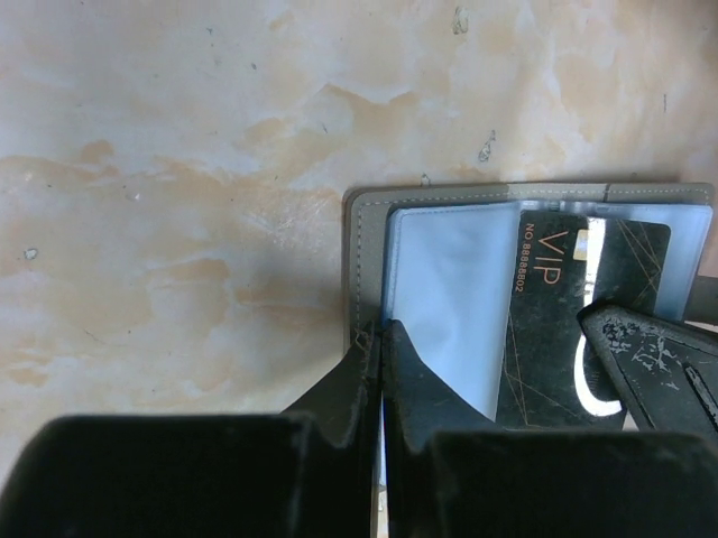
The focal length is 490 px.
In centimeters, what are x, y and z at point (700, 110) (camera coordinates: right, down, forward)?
(13.4, -6.2, 18.2)

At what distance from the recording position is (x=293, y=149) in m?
0.121

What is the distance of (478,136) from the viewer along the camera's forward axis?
0.143 m

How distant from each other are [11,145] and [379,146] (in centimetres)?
8.1

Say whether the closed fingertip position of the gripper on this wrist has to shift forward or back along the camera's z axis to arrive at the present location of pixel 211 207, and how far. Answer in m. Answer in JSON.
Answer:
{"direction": "back", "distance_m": 0.032}

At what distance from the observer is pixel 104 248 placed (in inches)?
4.35

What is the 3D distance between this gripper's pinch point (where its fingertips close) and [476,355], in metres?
0.040

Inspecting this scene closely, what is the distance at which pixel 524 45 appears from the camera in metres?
0.139

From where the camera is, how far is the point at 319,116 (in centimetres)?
12.1

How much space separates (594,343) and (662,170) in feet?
0.243

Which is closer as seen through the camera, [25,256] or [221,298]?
[25,256]

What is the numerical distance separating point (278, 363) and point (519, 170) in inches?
3.76

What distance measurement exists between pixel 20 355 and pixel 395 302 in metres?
0.094

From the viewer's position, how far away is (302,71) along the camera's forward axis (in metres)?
0.116

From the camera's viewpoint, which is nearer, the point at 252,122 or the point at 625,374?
the point at 252,122

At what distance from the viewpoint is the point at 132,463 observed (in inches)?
1.27

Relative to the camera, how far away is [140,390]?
12.4cm

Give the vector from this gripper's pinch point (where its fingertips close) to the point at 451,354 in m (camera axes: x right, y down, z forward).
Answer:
(0.024, 0.010, 0.013)

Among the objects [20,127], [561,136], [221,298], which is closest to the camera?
[20,127]

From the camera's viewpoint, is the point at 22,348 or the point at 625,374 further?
the point at 625,374

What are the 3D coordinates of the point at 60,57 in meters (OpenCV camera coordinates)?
(-0.058, -0.041, 0.097)

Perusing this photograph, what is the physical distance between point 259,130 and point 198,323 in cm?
5.1

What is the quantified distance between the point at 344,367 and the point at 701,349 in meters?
0.126

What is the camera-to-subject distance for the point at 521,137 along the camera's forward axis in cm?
14.9

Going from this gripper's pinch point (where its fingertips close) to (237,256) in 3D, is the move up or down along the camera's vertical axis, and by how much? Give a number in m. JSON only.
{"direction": "up", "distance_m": 0.023}

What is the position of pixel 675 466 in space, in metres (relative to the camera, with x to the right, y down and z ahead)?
(0.021, 0.013, 0.031)

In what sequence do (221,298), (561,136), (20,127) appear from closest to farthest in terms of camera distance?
(20,127)
(221,298)
(561,136)
